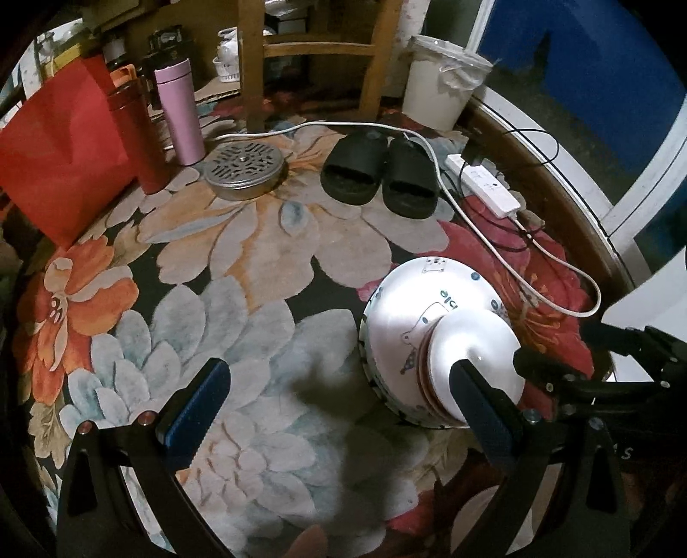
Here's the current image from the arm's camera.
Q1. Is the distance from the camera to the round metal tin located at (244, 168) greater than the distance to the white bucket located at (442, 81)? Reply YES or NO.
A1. NO.

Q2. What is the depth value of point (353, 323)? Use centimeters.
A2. 31.4 centimeters.

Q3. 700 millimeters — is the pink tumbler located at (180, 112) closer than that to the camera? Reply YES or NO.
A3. YES.

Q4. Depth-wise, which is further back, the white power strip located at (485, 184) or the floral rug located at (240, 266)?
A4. The white power strip.

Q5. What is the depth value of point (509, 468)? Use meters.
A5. 0.054 meters.

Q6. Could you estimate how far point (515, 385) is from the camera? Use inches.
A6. 7.5 inches.

